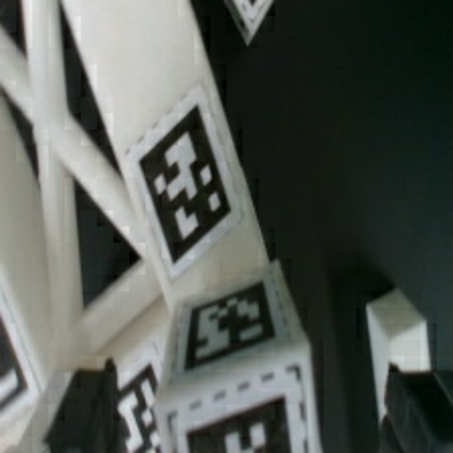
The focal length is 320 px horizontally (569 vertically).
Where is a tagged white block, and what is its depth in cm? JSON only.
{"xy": [399, 334], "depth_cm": 17.4}
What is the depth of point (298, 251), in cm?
19.9
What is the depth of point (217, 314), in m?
0.079
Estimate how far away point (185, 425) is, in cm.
6.2
